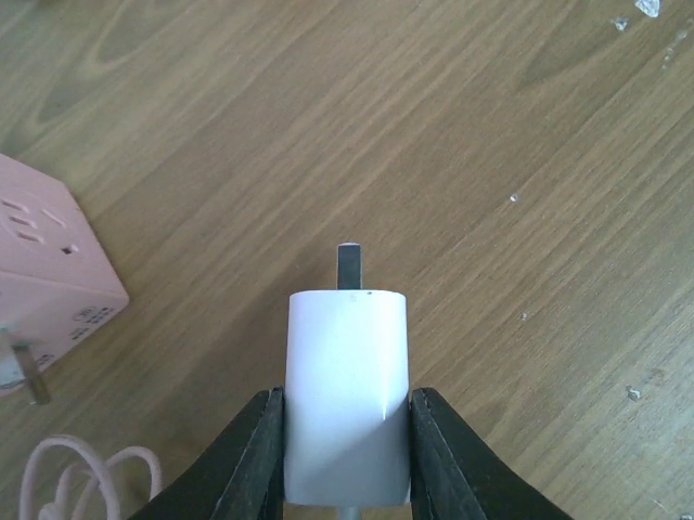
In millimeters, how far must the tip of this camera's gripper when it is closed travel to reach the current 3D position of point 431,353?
46

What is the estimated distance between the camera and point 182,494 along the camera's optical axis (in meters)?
0.06

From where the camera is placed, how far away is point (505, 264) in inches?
5.28

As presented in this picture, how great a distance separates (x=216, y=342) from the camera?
0.15 meters

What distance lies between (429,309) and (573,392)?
0.156ft

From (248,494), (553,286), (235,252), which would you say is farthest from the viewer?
(235,252)

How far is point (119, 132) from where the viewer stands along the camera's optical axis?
0.563 feet

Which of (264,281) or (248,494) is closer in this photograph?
(248,494)

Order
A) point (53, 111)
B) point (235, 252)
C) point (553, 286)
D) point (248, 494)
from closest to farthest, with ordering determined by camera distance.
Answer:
point (248, 494) < point (553, 286) < point (235, 252) < point (53, 111)

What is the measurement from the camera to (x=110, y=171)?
16.9 centimetres

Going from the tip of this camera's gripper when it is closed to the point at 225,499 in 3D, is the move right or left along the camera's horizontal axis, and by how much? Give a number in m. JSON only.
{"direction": "left", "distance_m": 0.016}

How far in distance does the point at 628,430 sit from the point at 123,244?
0.584 ft

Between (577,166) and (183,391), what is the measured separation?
150 millimetres

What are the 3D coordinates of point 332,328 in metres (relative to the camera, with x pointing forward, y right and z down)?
(0.088, -0.003, 0.013)

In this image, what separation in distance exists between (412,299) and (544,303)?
0.132 ft

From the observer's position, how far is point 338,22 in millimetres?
164

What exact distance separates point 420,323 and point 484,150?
6.2cm

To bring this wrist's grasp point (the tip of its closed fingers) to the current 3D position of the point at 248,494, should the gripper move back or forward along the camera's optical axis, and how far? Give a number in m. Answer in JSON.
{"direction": "back", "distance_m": 0.032}

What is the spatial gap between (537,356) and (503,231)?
40mm

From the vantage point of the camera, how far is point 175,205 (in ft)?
0.53

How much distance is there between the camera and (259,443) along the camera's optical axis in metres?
0.07

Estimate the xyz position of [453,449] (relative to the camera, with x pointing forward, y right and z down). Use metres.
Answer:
(0.065, 0.017, 0.029)

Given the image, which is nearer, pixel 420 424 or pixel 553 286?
pixel 420 424

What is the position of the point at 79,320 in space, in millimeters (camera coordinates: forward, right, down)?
(141, -89, 19)

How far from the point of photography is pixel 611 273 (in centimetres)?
12.8

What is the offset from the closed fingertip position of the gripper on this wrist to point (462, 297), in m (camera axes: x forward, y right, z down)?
(0.039, 0.036, -0.024)

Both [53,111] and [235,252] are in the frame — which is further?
[53,111]
